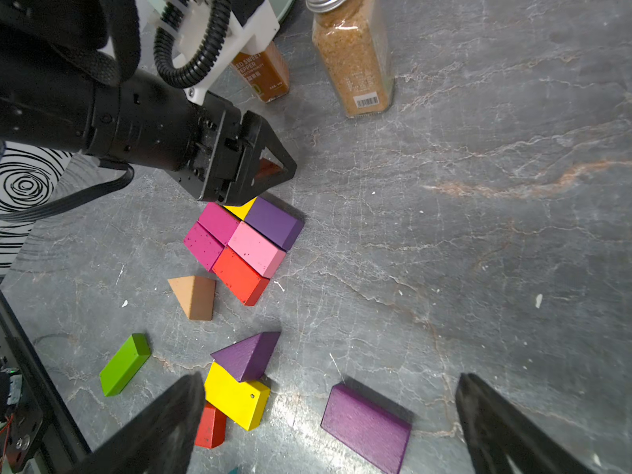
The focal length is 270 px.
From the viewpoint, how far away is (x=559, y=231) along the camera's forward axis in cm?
17.5

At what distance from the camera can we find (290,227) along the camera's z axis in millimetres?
257

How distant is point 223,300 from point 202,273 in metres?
0.048

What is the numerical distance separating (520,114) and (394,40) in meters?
0.153

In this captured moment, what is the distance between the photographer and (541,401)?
156 millimetres

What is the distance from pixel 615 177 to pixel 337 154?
0.699 feet

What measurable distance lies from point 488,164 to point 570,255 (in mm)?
83

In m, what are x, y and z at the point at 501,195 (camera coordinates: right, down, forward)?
(0.143, -0.030, 0.197)

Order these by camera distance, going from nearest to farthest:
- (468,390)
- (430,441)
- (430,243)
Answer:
(468,390) → (430,441) → (430,243)

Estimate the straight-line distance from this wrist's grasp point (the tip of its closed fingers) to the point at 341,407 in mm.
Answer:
118

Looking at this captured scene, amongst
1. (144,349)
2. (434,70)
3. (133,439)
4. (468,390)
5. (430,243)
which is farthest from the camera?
(144,349)

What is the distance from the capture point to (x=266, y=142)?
0.682 feet

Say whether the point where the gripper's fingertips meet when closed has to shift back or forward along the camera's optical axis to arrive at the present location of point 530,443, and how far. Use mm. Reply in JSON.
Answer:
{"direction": "back", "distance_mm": 34}

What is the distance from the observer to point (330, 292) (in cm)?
23.6

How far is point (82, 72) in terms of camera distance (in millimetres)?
138

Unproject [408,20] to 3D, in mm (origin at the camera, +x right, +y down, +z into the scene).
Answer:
(101, -219, 282)

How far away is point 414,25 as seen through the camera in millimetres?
277

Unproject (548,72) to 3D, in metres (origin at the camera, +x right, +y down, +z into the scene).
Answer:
(0.190, -0.125, 0.205)

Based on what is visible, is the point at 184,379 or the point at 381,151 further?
the point at 381,151

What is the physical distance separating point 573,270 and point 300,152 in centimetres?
25.3

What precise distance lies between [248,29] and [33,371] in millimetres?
516

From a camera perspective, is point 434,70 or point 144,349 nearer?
point 434,70

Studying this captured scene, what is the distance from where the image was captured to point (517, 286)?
6.97 inches

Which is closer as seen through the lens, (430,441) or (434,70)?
(430,441)

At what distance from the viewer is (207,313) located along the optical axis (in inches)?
11.16

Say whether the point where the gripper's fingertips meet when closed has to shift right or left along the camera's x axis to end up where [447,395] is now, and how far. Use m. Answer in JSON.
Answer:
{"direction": "right", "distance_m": 0.085}

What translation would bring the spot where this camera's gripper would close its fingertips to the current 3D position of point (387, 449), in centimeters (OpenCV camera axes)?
(4.1, 8.0, 7.7)
